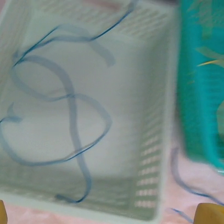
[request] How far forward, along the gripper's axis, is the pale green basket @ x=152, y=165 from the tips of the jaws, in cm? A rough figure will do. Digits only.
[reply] 17
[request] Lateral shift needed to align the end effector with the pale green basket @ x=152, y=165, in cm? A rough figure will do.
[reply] right 7
